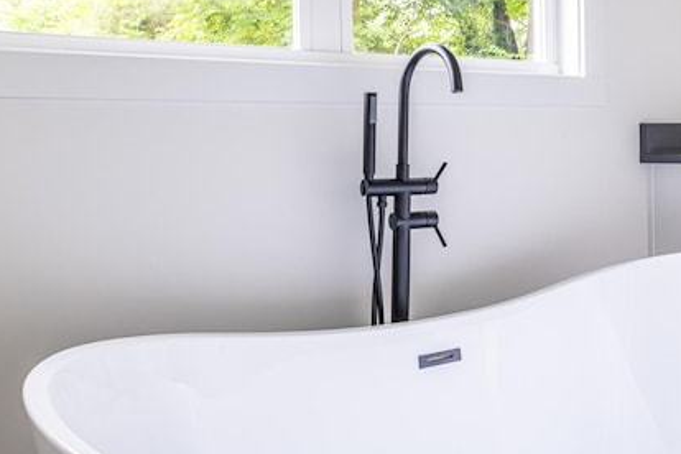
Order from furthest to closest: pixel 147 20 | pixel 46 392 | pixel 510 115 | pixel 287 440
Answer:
1. pixel 510 115
2. pixel 147 20
3. pixel 287 440
4. pixel 46 392

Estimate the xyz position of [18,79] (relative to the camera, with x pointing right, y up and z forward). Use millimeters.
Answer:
(-592, 273, 1485)

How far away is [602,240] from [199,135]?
127 centimetres

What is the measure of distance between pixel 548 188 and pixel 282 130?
835mm

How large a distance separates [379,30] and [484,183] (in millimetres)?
486

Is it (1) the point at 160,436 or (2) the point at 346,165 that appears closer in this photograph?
(1) the point at 160,436

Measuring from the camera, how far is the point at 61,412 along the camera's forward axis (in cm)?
110

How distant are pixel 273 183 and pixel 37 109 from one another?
50cm

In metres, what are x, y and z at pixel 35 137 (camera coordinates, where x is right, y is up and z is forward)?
(-0.57, 0.17, 1.51)

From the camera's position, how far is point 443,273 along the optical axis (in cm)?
198

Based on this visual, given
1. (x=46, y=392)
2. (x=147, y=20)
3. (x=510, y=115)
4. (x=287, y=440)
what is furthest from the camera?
(x=510, y=115)

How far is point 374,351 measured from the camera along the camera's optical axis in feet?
5.04

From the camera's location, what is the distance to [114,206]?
1.59 m

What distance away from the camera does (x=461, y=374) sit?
1600 millimetres

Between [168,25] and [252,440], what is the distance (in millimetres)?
911

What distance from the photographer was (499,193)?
206cm

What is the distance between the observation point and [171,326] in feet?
5.44

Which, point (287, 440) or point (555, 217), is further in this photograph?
point (555, 217)

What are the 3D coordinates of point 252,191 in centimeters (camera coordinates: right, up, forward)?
(-19, 8, 172)

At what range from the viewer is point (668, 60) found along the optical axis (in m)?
2.37

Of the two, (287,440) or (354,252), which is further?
(354,252)

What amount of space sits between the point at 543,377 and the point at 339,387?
483 millimetres

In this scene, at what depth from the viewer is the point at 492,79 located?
2019mm
